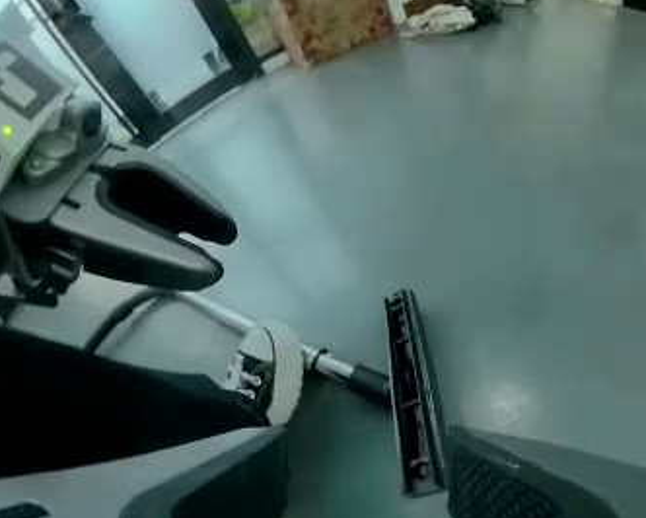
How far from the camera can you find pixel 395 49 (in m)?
1.293

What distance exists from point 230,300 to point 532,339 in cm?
53.8

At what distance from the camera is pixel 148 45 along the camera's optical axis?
61.91 inches

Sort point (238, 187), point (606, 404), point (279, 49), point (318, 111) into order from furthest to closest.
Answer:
point (279, 49) → point (318, 111) → point (238, 187) → point (606, 404)

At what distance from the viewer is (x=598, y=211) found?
14.64 inches

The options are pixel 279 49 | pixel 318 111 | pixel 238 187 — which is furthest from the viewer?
pixel 279 49

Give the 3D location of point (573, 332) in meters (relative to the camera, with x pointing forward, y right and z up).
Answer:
(0.291, 0.316, -0.089)

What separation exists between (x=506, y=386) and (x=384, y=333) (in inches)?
7.13

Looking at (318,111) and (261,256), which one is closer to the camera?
(261,256)

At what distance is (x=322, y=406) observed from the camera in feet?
1.263

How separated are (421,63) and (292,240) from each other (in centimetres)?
96.8

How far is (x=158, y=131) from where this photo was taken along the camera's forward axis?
1917 mm

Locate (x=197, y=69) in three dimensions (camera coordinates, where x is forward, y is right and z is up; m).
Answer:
(1.776, -0.852, 1.258)

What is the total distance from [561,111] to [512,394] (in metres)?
0.700

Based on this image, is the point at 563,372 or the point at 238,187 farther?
the point at 238,187

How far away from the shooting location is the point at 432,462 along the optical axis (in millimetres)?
233

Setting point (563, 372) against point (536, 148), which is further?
point (536, 148)

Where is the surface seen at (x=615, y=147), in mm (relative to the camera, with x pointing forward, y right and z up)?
(431, 599, 254)

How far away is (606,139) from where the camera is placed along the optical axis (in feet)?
1.488

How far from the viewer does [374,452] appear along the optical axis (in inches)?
12.43

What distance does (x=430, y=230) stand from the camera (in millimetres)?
496

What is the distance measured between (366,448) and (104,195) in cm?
36.7

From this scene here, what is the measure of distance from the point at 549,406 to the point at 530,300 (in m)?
0.145
